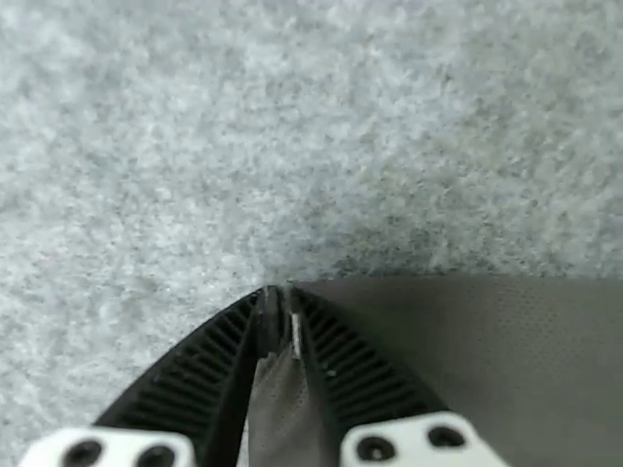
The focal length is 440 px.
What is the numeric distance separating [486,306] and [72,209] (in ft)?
0.351

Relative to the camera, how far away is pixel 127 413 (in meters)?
0.082

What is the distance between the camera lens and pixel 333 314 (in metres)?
0.110

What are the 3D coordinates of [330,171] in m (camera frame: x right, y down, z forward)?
(0.007, -0.013, 0.103)

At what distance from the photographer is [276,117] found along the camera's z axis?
0.322 ft

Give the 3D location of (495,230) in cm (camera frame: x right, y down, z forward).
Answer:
(4.8, 0.0, 10.9)

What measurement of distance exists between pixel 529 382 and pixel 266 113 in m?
0.102

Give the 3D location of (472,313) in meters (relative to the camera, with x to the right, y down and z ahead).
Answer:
(0.045, 0.022, 0.116)

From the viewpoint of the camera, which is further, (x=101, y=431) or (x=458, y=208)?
(x=458, y=208)

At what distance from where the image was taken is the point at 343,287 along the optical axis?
11.5cm

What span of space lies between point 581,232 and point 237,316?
8.8cm

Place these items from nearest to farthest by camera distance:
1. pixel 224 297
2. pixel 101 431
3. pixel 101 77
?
pixel 101 431 → pixel 101 77 → pixel 224 297

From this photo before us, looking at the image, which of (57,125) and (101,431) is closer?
(101,431)

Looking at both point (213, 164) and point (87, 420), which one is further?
point (87, 420)

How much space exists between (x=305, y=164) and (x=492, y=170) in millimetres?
43

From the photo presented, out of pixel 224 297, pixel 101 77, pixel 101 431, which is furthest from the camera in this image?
pixel 224 297

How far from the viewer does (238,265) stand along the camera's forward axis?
0.375 ft

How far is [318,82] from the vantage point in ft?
0.310

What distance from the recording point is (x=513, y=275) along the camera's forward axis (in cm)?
11.4

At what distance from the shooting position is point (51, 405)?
13.2cm

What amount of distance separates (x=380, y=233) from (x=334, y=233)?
0.011 m

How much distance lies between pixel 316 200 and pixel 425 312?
4.2 cm

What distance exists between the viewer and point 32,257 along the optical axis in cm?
11.4
